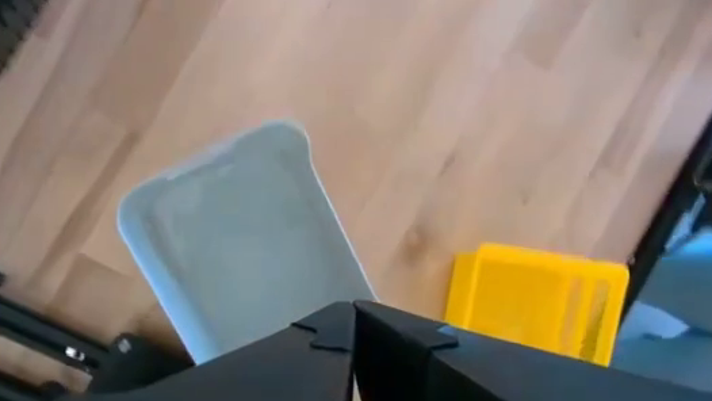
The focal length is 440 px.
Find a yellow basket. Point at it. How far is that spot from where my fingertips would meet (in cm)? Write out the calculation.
Where the fingertips would meet: at (348, 321), depth ≈ 11.0 cm
Yellow basket: at (538, 300), depth ≈ 44.9 cm
Forward = object depth - fingertip depth = 44.9 - 11.0 = 33.9 cm
Right of the fingertips ≈ 22.7 cm
Down from the fingertips ≈ 3.8 cm
Total distance = √(forward² + right² + down²) = √(33.9² + 22.7² + 3.8²) = 41.0 cm
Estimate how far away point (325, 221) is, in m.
0.379
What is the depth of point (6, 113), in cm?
32.9
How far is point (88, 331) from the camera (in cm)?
35.5
